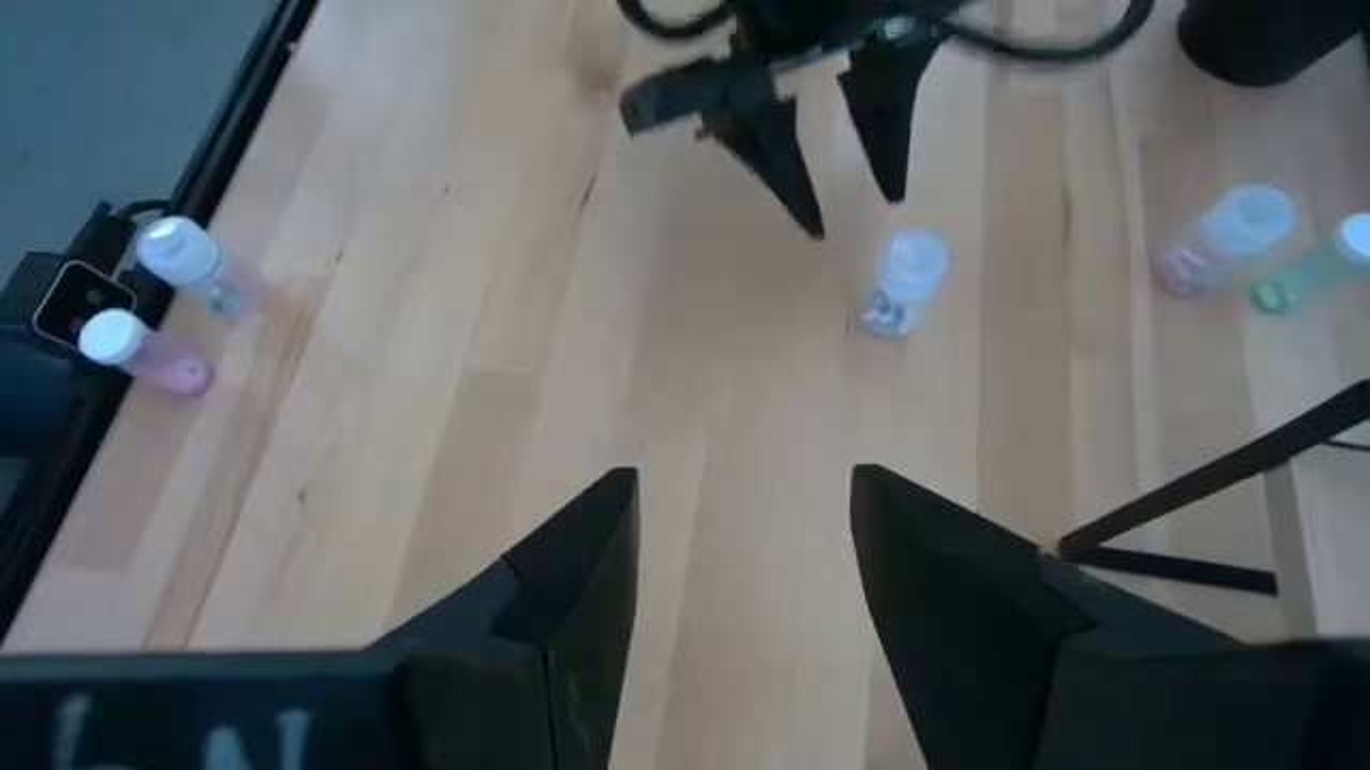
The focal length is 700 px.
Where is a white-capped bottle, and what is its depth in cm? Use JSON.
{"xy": [178, 249], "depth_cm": 35.2}
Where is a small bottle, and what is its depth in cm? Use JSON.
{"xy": [120, 343], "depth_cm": 33.1}
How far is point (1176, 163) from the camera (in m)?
0.425
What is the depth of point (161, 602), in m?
0.346
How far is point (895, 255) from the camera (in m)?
0.339
